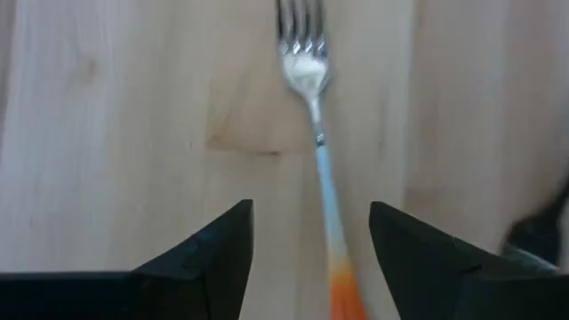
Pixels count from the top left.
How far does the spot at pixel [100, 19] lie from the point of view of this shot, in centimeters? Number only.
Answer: 12.9
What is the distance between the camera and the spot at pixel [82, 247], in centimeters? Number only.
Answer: 12.5
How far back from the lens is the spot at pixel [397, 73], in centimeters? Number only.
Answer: 13.2
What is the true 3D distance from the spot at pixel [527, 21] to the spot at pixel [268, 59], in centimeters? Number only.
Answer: 12.4
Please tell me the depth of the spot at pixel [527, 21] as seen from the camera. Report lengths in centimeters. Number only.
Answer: 13.4
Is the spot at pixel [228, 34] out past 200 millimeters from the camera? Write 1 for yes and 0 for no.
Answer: 0
